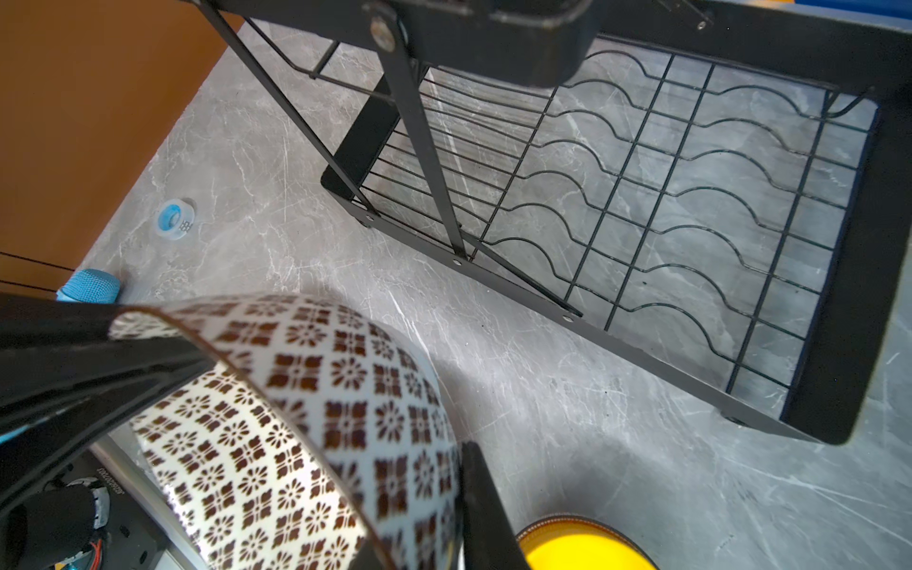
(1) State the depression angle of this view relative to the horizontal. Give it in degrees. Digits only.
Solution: 72
